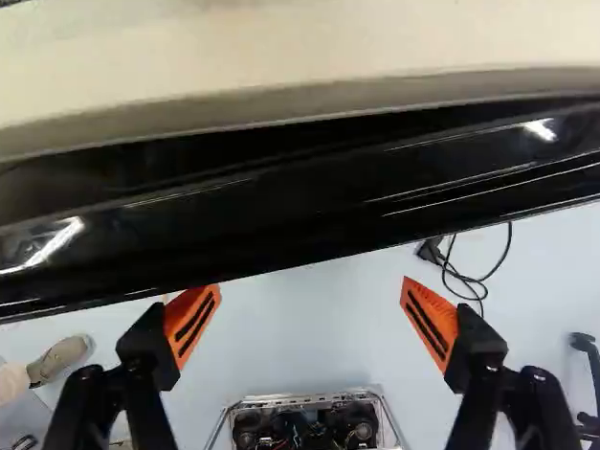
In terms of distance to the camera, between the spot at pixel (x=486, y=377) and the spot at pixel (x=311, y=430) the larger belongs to the spot at pixel (x=311, y=430).
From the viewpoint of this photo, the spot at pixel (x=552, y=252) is 83.4 cm away.
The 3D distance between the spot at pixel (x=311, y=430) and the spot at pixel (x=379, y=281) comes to 54.9 cm.
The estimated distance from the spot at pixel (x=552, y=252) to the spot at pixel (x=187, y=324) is 127.8 cm.
